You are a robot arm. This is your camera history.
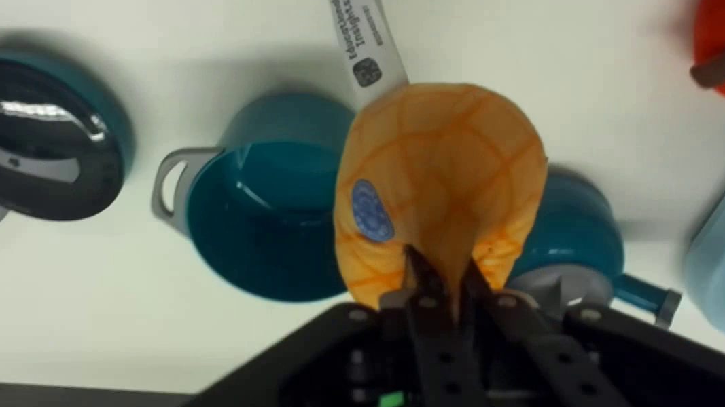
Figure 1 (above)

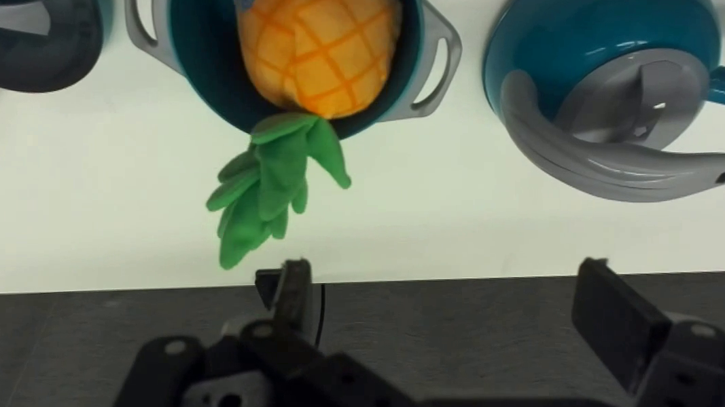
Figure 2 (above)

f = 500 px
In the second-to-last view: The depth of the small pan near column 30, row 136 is 29.0 cm.
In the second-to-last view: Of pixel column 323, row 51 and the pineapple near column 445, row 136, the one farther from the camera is pixel column 323, row 51.
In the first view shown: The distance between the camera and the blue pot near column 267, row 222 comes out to 35.0 cm.
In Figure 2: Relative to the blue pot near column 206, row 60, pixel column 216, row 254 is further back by 19.2 cm.
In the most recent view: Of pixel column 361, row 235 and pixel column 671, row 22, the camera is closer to pixel column 671, row 22.
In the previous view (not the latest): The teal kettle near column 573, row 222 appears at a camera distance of 31.6 cm.
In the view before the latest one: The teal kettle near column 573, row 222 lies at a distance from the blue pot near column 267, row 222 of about 20.2 cm.
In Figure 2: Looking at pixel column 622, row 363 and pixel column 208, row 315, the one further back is pixel column 208, row 315.
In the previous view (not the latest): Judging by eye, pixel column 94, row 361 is 46.1 cm from the camera.
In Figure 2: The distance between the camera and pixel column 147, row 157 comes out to 36.8 cm.
